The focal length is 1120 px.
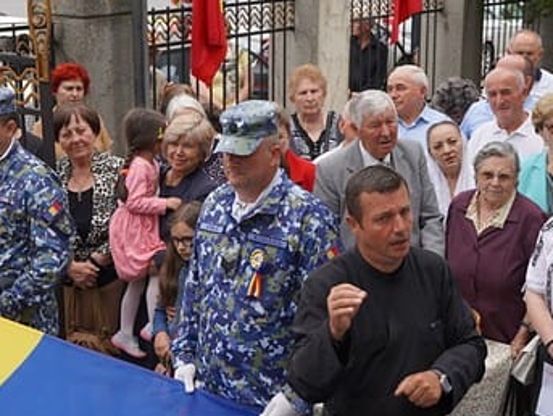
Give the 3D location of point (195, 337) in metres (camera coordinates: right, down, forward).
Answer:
(-0.32, 0.52, 4.51)

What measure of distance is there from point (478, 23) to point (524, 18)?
0.68 meters

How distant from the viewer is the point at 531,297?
484 centimetres

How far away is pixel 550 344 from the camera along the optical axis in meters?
4.69

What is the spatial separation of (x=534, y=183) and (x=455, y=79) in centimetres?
190

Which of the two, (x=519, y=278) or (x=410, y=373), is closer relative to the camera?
(x=410, y=373)

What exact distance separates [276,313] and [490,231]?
138 cm

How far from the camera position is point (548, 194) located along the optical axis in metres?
5.78

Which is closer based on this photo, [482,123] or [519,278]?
[519,278]

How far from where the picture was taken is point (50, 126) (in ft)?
18.4

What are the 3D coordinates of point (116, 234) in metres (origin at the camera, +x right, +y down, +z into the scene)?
(-0.81, 0.14, 5.81)

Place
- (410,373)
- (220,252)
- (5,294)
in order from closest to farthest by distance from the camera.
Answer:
(410,373) → (220,252) → (5,294)

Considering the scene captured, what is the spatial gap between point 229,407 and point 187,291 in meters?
0.53

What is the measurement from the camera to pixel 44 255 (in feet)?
16.9

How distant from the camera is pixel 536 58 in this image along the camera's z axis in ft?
25.8

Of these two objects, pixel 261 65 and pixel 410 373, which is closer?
pixel 410 373

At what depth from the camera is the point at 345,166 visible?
18.5ft

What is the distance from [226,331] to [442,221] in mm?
1725

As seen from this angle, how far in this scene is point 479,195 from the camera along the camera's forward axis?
5204 millimetres

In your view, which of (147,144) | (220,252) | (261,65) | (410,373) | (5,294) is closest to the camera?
(410,373)

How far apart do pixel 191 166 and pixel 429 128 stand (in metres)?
1.38

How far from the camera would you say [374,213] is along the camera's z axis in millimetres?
3475

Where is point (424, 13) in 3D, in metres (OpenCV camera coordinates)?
(1.83, -2.39, 13.70)
